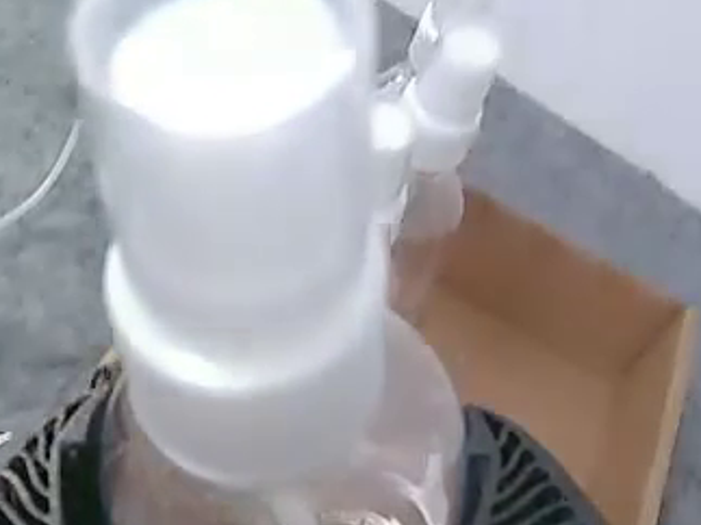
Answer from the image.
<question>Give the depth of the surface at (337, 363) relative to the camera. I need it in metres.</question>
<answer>about 0.089 metres</answer>
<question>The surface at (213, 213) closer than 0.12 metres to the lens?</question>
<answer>yes</answer>
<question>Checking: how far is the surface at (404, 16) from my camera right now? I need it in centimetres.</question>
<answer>about 53.5 centimetres</answer>
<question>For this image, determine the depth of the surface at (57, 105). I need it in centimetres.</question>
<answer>about 40.3 centimetres</answer>
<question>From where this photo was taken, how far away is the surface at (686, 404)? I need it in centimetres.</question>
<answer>about 40.1 centimetres</answer>
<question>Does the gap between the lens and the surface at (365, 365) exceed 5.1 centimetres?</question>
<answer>yes</answer>
